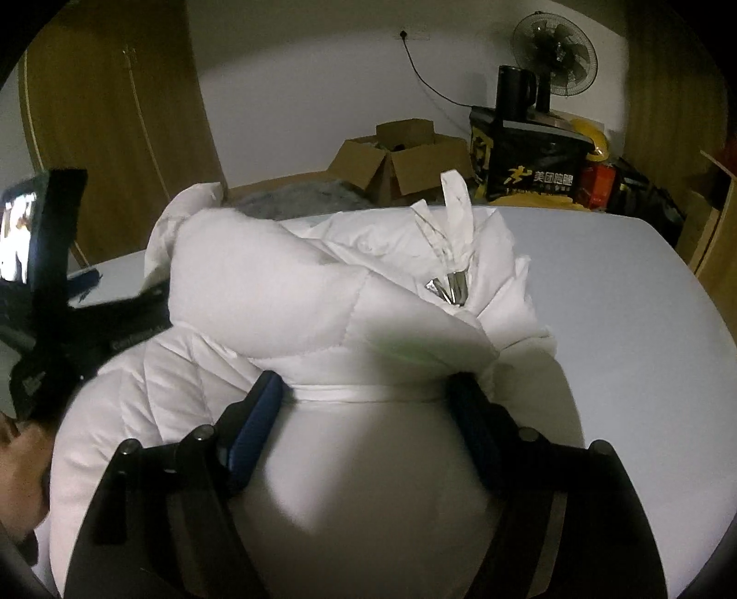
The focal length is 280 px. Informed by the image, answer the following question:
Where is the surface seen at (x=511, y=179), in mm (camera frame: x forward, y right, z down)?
(1046, 607, -542)

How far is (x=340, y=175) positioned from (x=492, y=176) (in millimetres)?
646

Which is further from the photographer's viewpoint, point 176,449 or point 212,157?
point 212,157

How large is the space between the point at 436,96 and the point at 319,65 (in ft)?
2.015

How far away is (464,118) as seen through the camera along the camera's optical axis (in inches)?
47.64

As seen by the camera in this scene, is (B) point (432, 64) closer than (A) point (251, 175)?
Yes

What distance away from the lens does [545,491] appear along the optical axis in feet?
0.156

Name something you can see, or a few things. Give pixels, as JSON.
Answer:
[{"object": "puffy white jacket", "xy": [295, 295]}, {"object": "table", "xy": [645, 300]}]

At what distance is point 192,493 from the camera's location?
0.046 meters

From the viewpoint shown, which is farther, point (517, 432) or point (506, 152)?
point (506, 152)

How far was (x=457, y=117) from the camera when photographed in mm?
1213

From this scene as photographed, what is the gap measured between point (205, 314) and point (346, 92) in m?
1.471

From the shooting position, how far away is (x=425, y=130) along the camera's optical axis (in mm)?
1104

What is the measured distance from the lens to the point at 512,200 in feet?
3.337

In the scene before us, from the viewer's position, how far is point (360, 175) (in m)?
0.960

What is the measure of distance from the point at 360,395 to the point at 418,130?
1.315 meters

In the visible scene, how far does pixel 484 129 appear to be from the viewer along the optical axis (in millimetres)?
1026

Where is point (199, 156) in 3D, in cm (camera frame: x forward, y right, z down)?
(115.8, -91.9, -78.1)
